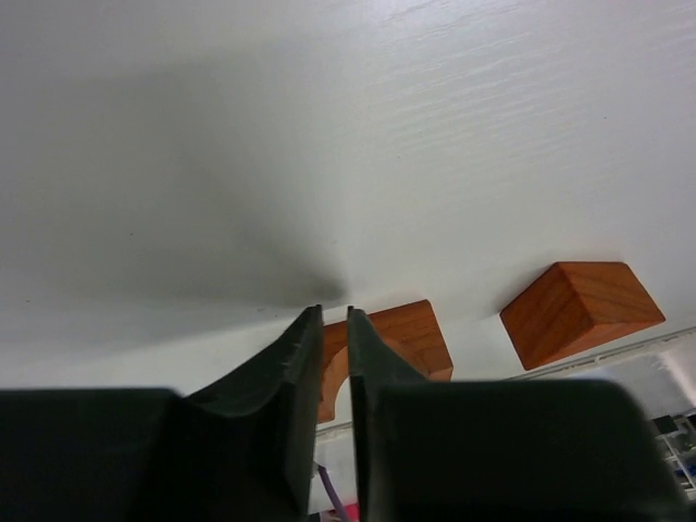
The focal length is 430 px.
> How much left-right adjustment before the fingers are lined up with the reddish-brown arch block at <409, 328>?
29 mm to the right or so.
